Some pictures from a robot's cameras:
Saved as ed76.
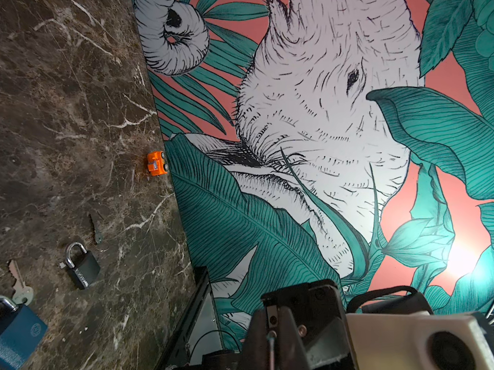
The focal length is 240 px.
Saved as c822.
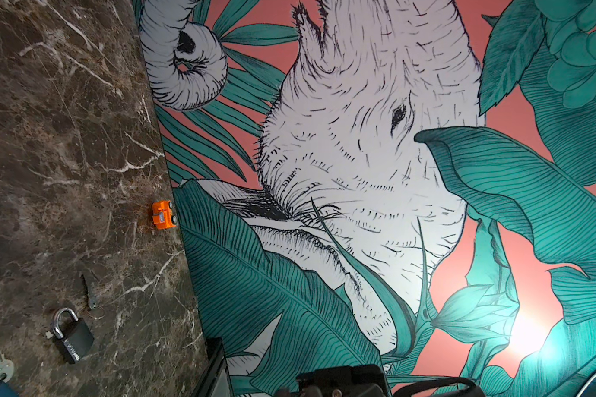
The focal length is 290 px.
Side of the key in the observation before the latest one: left.
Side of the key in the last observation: left.
